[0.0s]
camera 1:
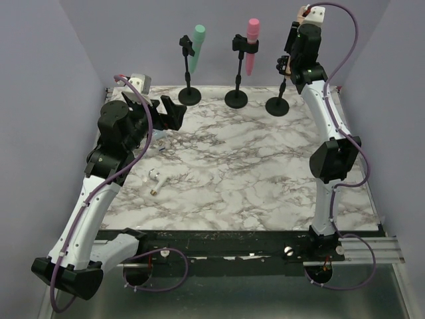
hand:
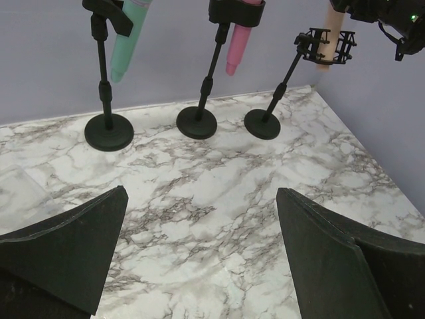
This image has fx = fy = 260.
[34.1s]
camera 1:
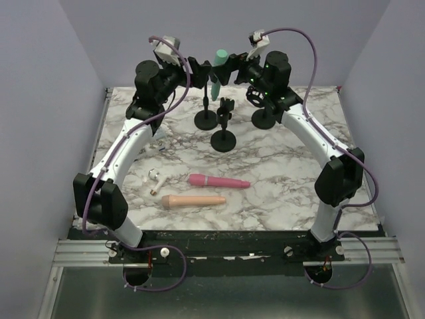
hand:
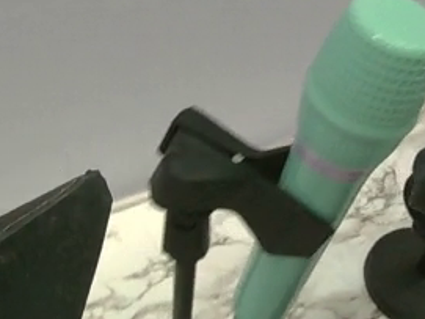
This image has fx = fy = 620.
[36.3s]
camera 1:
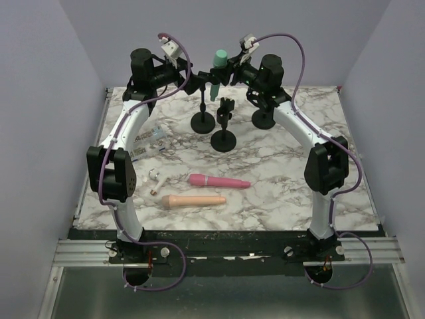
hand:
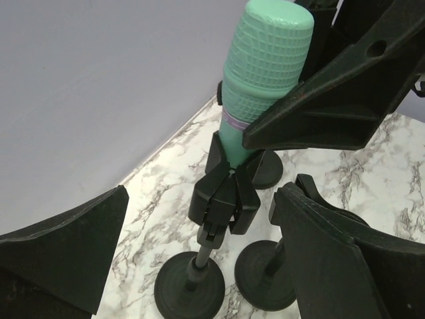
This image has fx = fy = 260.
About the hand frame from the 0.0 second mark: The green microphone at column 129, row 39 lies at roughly 410 millimetres from the camera.
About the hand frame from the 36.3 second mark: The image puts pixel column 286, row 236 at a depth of 130 millimetres.
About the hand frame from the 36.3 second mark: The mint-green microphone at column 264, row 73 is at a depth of 134 millimetres.
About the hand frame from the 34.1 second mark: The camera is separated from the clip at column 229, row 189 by 259 millimetres.
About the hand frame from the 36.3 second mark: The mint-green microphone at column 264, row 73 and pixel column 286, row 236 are 84 millimetres apart.
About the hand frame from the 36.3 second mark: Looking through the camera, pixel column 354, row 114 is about 152 millimetres away.
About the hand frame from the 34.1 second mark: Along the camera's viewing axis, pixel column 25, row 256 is 116 millimetres out.
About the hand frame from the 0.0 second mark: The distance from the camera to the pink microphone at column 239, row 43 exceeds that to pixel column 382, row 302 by 445 millimetres.
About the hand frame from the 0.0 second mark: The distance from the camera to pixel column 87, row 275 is 104 millimetres.
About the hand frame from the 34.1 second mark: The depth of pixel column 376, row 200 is 651 millimetres.
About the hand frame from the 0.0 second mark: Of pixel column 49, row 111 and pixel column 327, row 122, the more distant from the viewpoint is pixel column 327, row 122.
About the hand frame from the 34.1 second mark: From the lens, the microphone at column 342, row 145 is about 223 millimetres away.
